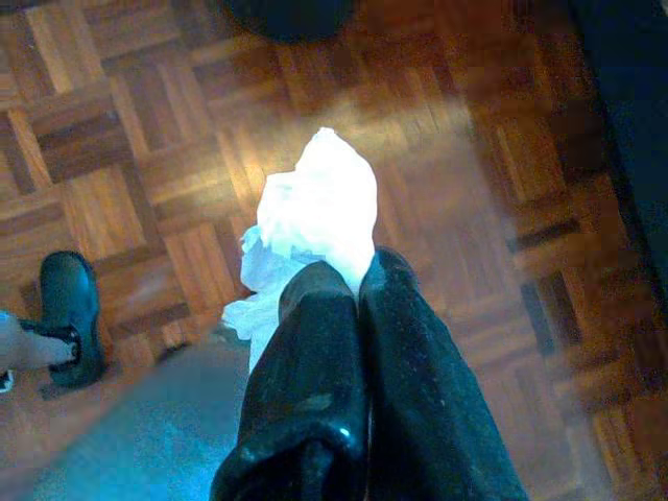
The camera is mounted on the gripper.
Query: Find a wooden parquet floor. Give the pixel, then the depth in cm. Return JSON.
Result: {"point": [125, 157], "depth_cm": 65.9}
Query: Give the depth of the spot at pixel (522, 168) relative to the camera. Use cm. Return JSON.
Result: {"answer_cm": 71.5}
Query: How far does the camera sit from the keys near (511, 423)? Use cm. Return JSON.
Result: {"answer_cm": null}
